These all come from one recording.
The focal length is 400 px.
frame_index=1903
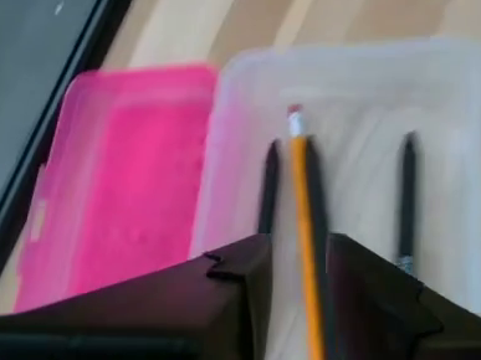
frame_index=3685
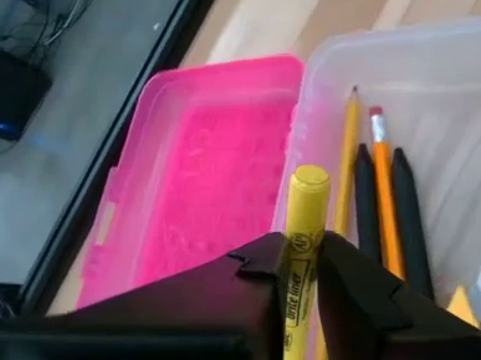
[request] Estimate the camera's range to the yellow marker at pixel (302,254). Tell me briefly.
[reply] Looks like 0.098 m.
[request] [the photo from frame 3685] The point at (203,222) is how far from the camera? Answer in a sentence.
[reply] I'd say 0.251 m.
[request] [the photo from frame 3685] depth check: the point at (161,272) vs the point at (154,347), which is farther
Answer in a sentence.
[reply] The point at (161,272) is farther.
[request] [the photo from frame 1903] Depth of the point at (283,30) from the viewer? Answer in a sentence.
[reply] The depth is 0.266 m.
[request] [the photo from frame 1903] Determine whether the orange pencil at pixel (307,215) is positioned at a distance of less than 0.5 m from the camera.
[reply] Yes
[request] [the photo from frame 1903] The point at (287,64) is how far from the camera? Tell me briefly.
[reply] About 0.224 m from the camera.
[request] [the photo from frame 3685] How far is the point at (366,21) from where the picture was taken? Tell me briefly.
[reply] Roughly 0.229 m from the viewpoint.
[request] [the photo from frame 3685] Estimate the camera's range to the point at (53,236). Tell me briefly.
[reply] Looks like 0.322 m.
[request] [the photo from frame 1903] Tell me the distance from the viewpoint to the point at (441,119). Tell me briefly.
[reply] Depth: 0.208 m.
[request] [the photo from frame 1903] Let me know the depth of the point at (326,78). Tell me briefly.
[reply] Close to 0.227 m.
